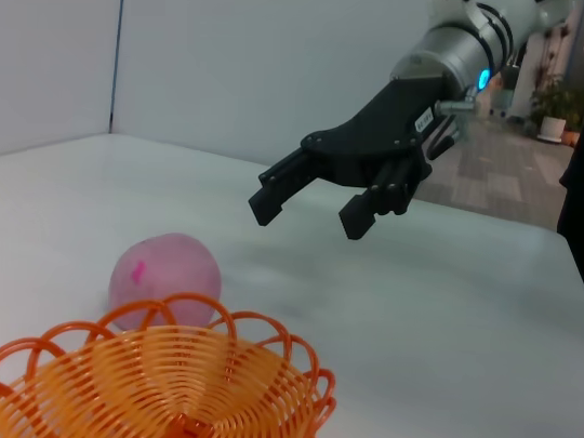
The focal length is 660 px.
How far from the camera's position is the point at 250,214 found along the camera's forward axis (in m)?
0.587

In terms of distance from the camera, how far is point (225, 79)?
0.769 metres

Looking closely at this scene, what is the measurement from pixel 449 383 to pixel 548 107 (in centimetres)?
381.2

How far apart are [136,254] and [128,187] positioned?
27.5 cm

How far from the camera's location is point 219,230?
1.751 ft

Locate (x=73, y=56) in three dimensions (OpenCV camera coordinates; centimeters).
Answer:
(-23.0, -17.1, 70.1)

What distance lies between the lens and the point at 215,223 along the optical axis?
55.0cm

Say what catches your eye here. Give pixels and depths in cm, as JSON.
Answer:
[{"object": "basket", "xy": [228, 392], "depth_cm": 27.7}]

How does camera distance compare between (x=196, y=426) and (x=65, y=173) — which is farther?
(x=65, y=173)

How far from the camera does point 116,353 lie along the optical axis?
27.4 centimetres

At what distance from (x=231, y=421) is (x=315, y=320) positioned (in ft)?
0.463

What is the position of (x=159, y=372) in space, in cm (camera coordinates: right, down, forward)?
(-5.6, 6.5, 28.1)

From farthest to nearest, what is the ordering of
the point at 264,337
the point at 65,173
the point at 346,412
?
the point at 65,173 → the point at 264,337 → the point at 346,412

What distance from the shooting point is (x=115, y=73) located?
2.572 feet

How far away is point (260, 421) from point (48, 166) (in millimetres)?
450

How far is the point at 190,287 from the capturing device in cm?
33.6

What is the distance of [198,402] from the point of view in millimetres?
274

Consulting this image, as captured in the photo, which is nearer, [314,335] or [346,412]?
[346,412]
